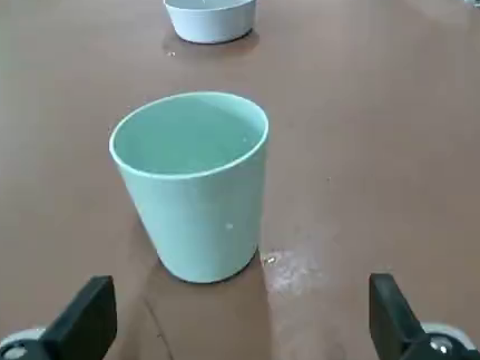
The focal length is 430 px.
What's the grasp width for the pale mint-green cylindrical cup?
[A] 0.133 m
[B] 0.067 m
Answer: B
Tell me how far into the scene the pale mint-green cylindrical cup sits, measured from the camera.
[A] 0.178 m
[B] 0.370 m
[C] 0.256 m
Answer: C
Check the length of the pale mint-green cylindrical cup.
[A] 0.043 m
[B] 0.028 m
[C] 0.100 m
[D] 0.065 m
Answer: C
